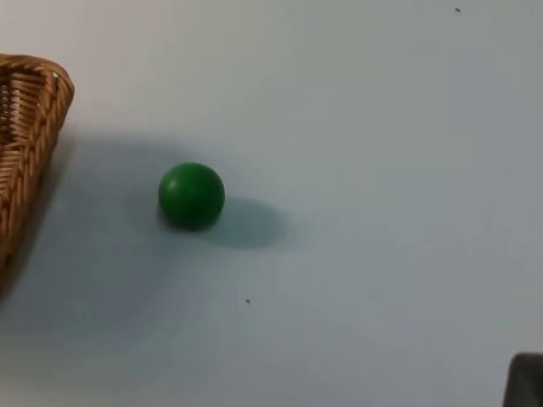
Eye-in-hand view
1. How distant is the spot at pixel 424,255 from the ball at pixel 193,195 in inches?
About 6.1 inches.
2. The spot at pixel 369,129 and the spot at pixel 534,79: distance in inches?
About 6.0 inches.
3. Estimate depth: the ball at pixel 193,195. [inches]
About 18.3 inches.
